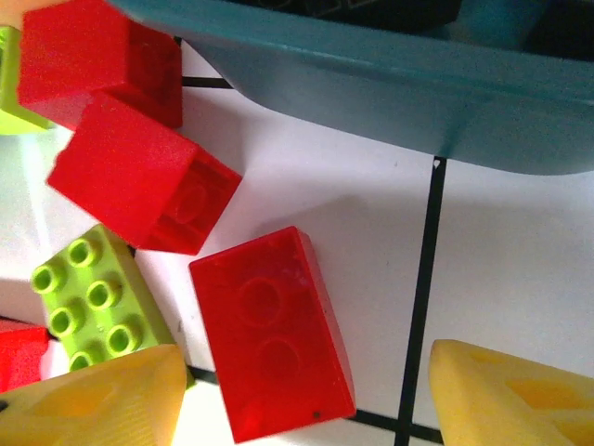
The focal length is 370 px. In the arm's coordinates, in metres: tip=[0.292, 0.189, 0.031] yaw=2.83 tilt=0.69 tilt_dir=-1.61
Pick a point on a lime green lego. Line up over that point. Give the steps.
Lime green lego: pixel (104, 313)
Going straight down, the gripper lands at: (304, 362)
Error right in the picture ≈ -0.068 m
Error up in the picture ≈ 0.012 m
Picture right, in the arm's axes = (cos(yaw), sin(yaw)) = (cos(2.83), sin(2.83)) = (-0.952, 0.307)
Picture up, in the arm's axes = (-sin(yaw), cos(yaw)) = (-0.307, -0.952)
Move = error right × picture right + error up × picture up = -0.068 × (-0.952, 0.307) + 0.012 × (-0.307, -0.952) = (0.061, -0.032) m
New position = tip + move = (0.292, 0.189) + (0.061, -0.032) = (0.353, 0.157) m
Length of the move = √(0.061² + (-0.032)²) = 0.069 m
Already lined up (within 0.02 m)? 0.069 ≥ 0.02, so no
